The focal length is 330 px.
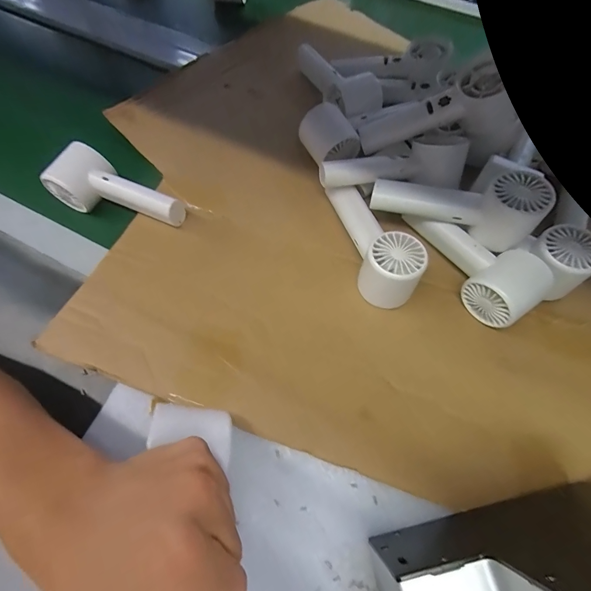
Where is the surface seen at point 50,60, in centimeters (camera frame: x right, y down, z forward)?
(-46.9, -45.1, 63.1)

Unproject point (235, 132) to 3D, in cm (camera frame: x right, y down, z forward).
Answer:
(-9.2, -24.9, 50.1)

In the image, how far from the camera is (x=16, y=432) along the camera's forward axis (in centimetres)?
20.4

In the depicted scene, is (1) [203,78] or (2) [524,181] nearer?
(2) [524,181]

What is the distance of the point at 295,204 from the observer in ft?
1.248

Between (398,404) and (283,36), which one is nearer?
(398,404)

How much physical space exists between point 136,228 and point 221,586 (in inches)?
13.46

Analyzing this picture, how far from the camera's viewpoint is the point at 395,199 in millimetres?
341

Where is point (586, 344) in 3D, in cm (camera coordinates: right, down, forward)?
(29.0, 4.9, 32.8)

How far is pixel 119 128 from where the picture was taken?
445 millimetres

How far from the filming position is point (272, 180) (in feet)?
1.282

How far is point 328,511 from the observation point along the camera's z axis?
0.852 ft

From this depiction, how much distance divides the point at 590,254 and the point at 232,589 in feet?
1.242

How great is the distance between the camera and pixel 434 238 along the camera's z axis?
36.7cm

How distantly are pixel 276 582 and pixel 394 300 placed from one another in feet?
0.816

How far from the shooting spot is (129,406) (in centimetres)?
28.9

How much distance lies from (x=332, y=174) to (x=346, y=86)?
0.138 metres

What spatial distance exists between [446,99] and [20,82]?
73.9cm

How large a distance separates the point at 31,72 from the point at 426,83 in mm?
687

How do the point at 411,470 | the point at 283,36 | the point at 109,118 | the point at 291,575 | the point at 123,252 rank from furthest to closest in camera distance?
the point at 283,36
the point at 109,118
the point at 123,252
the point at 411,470
the point at 291,575

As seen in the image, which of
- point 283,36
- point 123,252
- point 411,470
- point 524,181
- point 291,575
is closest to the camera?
point 291,575

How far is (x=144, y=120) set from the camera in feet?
1.509
